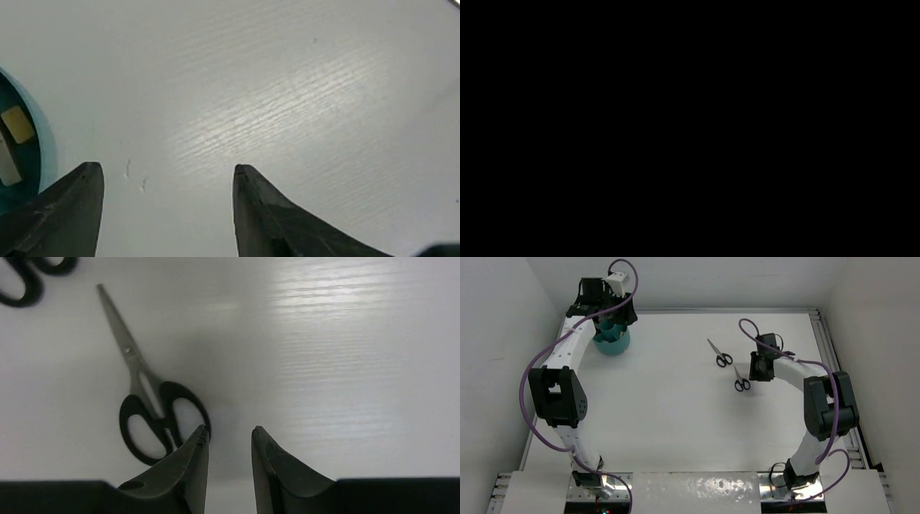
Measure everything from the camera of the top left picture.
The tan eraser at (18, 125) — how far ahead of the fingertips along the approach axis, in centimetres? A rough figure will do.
Something like 10 centimetres.
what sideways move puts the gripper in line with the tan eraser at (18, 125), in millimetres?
Estimate: 95 millimetres to the left.
